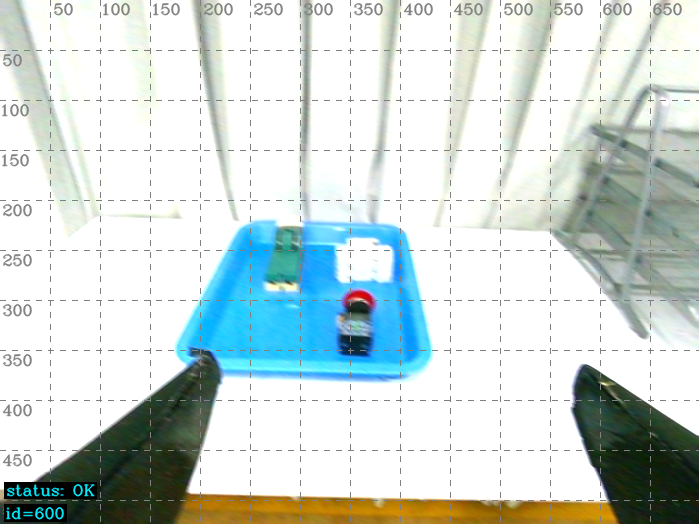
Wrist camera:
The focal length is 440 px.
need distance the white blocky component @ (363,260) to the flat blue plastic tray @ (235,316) around 18.0 cm
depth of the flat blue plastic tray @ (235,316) around 53.3 cm
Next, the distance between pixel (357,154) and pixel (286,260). around 20.6 cm
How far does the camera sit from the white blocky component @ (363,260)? around 58.5 cm
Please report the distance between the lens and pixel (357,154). around 66.8 cm
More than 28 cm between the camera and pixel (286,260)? yep
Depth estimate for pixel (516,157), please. around 66.9 cm
